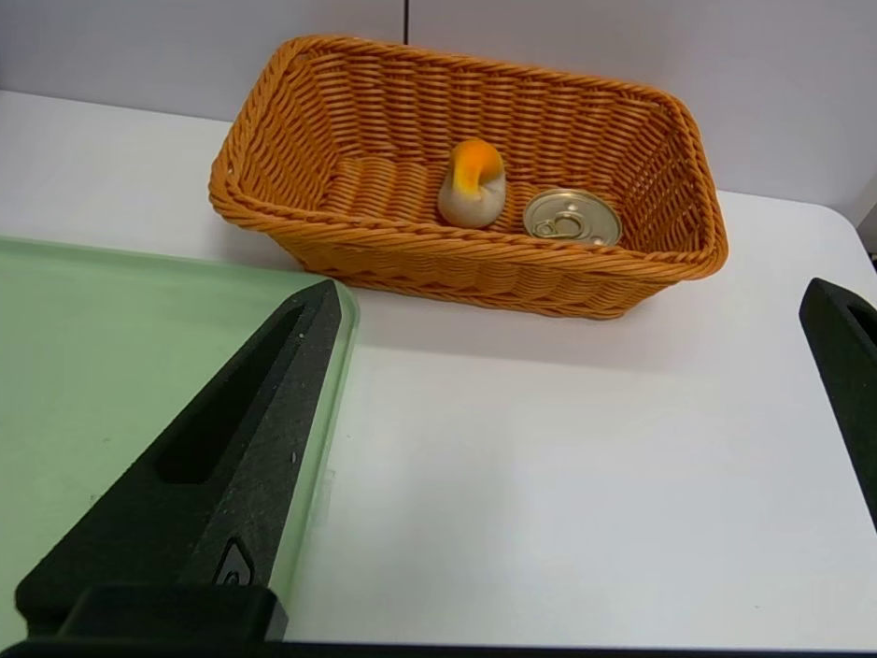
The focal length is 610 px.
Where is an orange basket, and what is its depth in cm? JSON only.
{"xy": [473, 256], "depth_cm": 32.9}
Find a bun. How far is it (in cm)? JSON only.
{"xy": [471, 182], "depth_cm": 41.2}
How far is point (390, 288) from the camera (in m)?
0.403
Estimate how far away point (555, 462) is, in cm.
34.8
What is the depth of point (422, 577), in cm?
29.5
